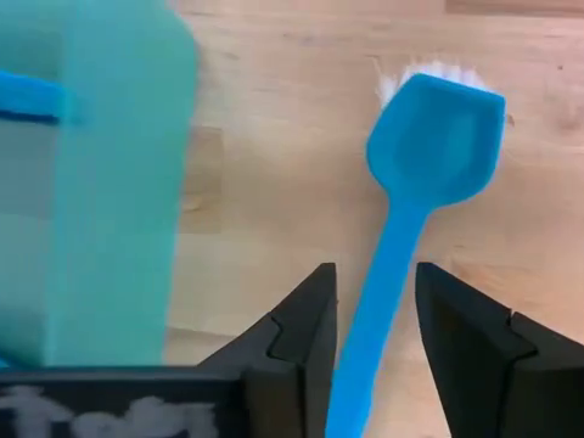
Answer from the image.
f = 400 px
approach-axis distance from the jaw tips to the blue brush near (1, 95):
3.5 centimetres
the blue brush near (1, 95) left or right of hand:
left
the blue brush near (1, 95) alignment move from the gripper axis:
left by 12.1 centimetres; up by 4.8 centimetres
